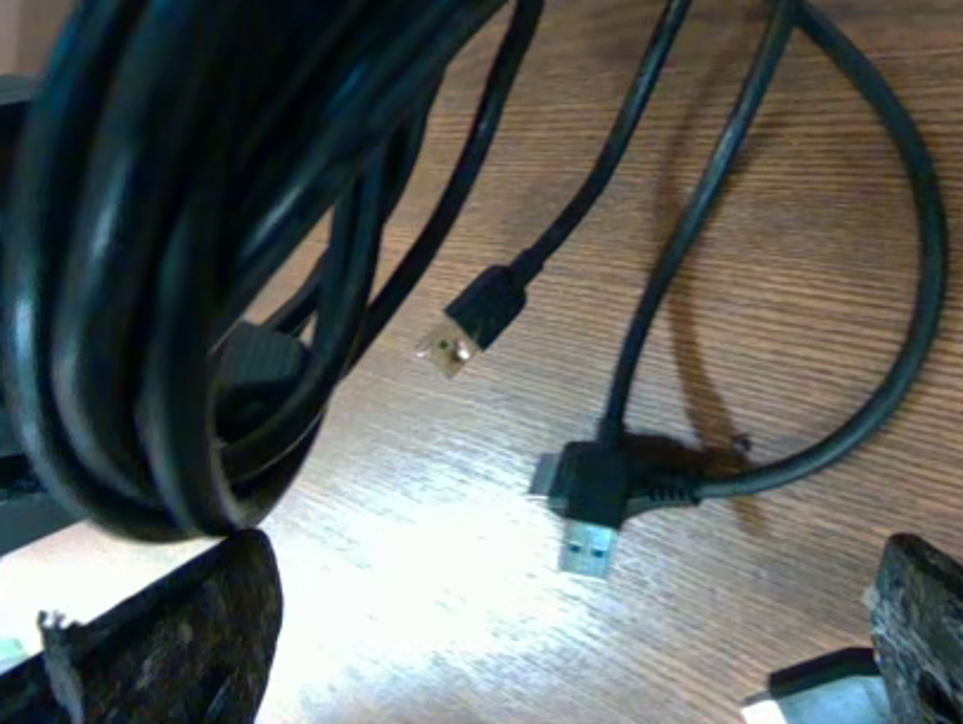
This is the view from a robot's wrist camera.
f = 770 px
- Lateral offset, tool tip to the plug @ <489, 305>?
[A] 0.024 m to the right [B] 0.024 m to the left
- B
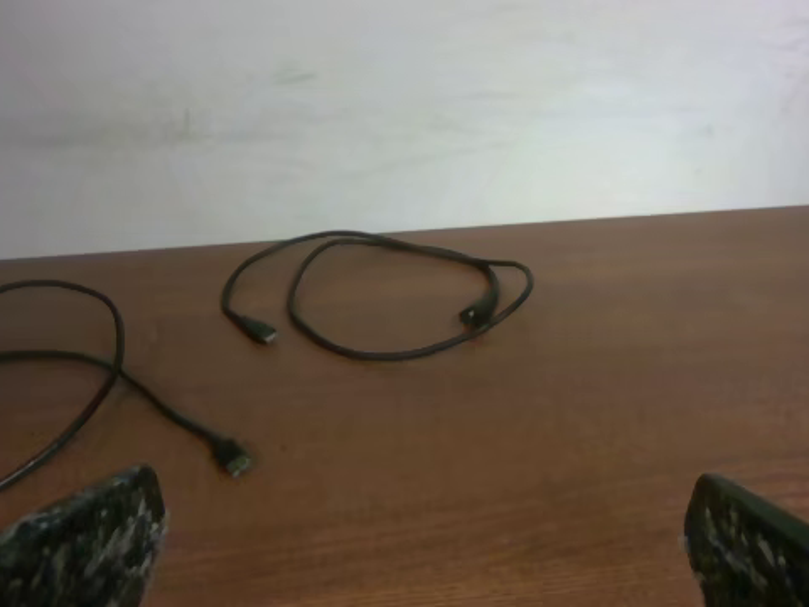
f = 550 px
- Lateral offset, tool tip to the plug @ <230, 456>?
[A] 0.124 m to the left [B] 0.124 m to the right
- A
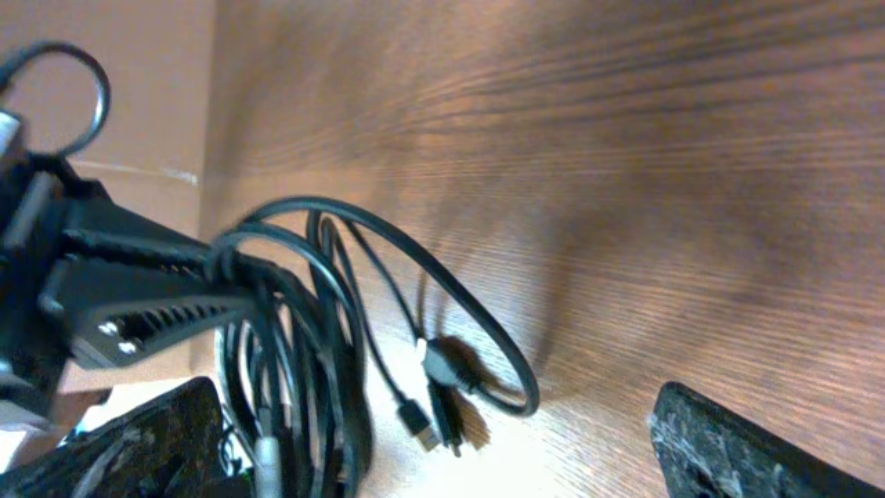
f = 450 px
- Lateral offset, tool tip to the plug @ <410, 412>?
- 0.020 m to the left
